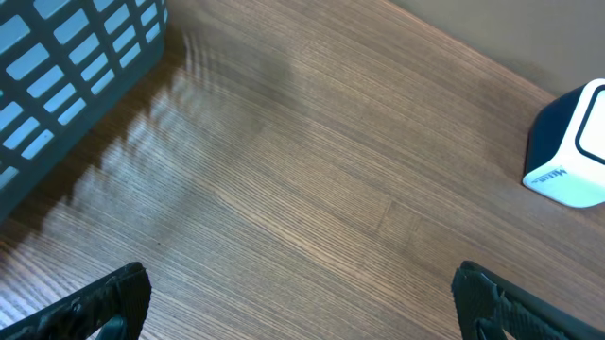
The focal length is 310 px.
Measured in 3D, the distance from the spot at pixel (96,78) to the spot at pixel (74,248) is 14.9cm.
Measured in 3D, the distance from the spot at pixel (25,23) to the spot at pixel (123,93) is 14.3cm.
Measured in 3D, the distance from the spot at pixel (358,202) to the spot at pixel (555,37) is 34.1cm.
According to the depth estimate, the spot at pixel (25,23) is 17.7cm from the camera.
